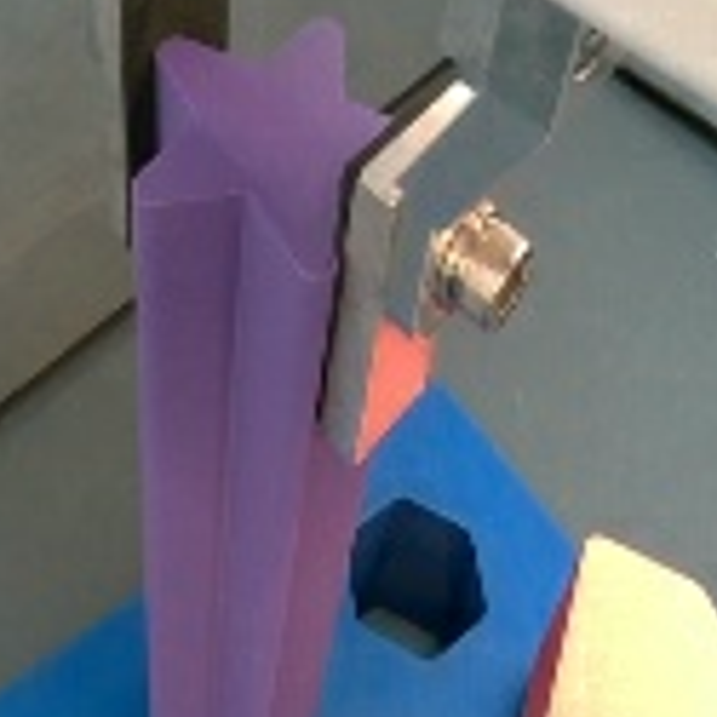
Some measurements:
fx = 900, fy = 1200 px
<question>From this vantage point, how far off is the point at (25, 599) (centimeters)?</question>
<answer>30 centimeters</answer>
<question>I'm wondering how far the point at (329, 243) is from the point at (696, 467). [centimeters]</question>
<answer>28 centimeters</answer>
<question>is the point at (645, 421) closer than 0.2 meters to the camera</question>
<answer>No</answer>
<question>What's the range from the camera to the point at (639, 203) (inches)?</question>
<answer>18 inches</answer>
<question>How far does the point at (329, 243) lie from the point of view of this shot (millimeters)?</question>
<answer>131 millimeters</answer>
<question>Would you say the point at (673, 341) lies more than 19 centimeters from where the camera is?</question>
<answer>Yes</answer>
